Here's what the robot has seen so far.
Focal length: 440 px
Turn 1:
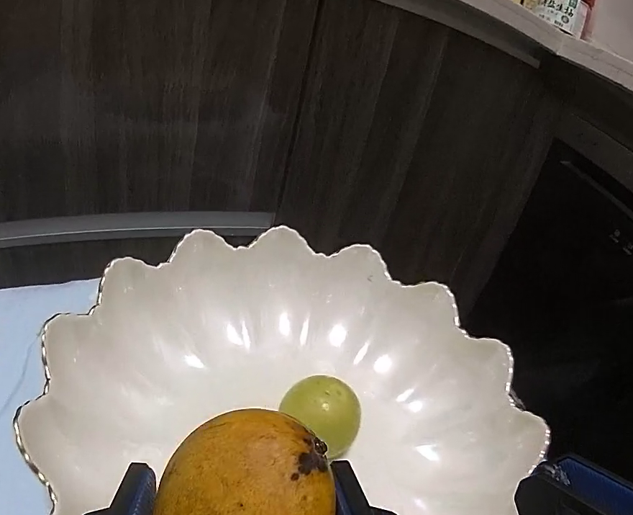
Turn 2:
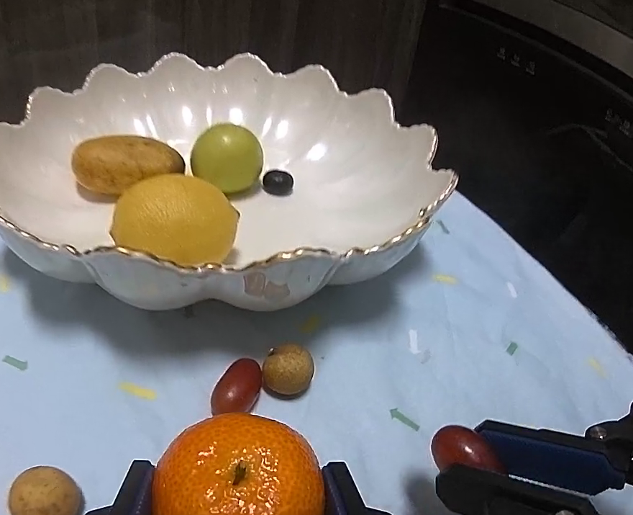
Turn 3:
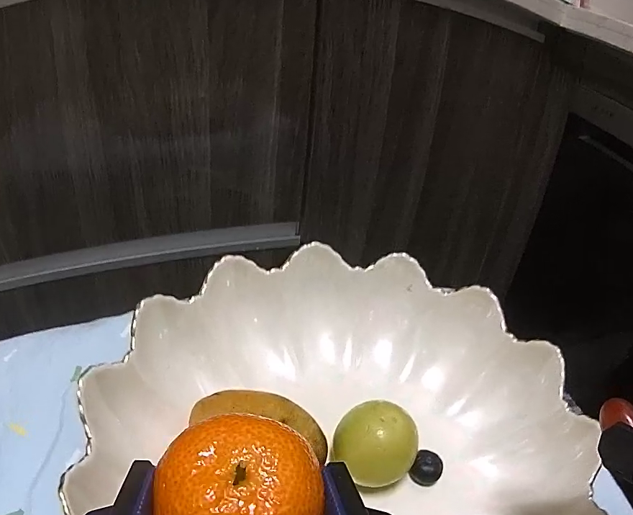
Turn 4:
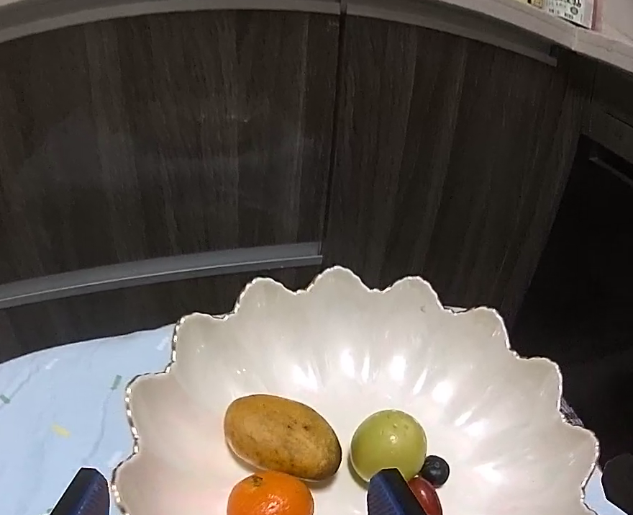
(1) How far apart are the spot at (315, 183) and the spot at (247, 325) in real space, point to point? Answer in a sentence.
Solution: My estimate is 300 mm.
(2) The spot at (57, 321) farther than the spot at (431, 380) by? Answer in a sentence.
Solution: It's 208 mm deeper.
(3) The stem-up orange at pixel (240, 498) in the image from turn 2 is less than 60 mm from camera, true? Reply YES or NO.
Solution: NO
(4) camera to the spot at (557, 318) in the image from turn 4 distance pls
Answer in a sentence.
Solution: Its depth is about 682 mm.
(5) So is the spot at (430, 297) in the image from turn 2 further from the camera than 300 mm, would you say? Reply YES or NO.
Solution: NO
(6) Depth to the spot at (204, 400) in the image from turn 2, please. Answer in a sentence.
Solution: The spot at (204, 400) in the image from turn 2 sits about 177 mm away.
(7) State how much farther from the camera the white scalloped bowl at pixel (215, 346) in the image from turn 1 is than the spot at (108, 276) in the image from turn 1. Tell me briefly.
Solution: Just about 47 mm.
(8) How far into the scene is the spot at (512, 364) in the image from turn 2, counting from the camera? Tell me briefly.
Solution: Approximately 226 mm.
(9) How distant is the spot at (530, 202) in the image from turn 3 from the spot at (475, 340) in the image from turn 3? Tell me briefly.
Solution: Roughly 494 mm.
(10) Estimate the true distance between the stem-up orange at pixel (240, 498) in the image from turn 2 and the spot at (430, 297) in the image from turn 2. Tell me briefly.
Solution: Around 192 mm, point to point.
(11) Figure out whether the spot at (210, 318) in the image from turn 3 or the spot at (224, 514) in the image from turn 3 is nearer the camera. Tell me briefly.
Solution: Closer: the spot at (224, 514) in the image from turn 3
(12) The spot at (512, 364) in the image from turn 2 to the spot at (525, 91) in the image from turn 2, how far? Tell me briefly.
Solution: Looks like 502 mm.
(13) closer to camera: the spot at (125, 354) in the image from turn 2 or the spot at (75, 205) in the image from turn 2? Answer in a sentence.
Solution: The spot at (125, 354) in the image from turn 2 is closer to the camera.
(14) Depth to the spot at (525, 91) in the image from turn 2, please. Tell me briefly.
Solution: Maybe 568 mm.
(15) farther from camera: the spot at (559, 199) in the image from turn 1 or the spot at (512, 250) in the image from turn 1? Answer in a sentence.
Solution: That would be the spot at (512, 250) in the image from turn 1.
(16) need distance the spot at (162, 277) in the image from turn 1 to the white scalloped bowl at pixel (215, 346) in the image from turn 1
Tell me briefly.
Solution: Roughly 59 mm.
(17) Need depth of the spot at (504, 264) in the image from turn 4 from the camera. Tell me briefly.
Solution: About 757 mm.
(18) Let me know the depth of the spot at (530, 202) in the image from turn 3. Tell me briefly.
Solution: Looks like 678 mm.
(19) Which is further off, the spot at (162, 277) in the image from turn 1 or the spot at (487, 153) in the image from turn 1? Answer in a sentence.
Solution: It's the spot at (487, 153) in the image from turn 1.
